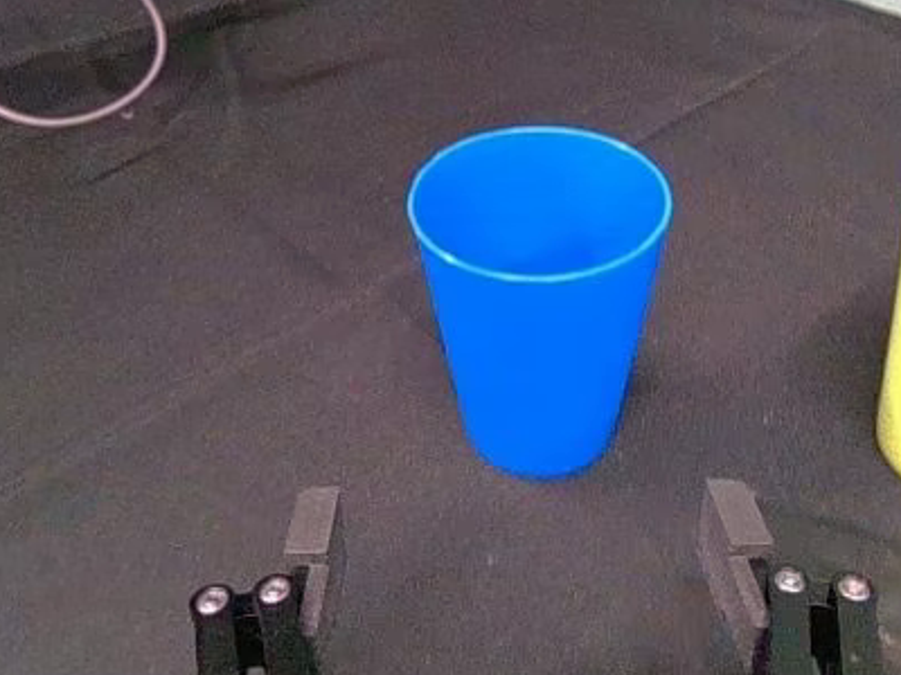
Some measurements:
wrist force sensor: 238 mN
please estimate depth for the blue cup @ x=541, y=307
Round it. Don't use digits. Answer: twenty centimetres
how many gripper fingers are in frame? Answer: Two
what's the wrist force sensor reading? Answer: 238 mN
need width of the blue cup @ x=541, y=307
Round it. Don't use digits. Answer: six centimetres
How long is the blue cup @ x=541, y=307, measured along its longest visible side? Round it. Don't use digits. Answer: nine centimetres
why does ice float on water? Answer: Ice is less dense than liquid water because its molecules spread out into an open crystal structure when it freezes.
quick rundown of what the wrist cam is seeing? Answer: A blue cup stands upright on a dark cloth, with the open gripper fingers in front of it. Part of something yellow shows at the right edge, and a thin pinkish loop, maybe a cable, is in the top left corner.
